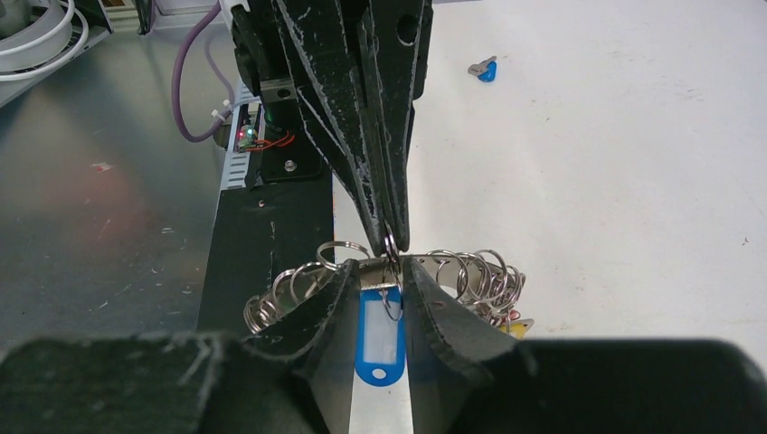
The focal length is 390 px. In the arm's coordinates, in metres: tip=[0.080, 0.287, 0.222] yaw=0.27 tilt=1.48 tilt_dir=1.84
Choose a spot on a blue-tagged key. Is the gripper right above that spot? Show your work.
Blue-tagged key: at (379, 357)
Going straight down, the gripper lands at: (381, 277)
Error right in the picture ≈ -0.002 m
Error up in the picture ≈ -0.025 m
Picture right, in the arm's axes = (cos(yaw), sin(yaw)) = (cos(0.27), sin(0.27)) = (0.964, 0.267)
Picture up, in the arm's axes = (-sin(yaw), cos(yaw)) = (-0.267, 0.964)
Move = error right × picture right + error up × picture up = -0.002 × (0.964, 0.267) + (-0.025) × (-0.267, 0.964) = (0.005, -0.025) m
Target = tip + move = (0.080, 0.287) + (0.005, -0.025) = (0.085, 0.262) m
Distance to move = √(0.005² + (-0.025)²) = 0.025 m
Lined up (within 0.02 m)? 0.025 ≥ 0.02, so no
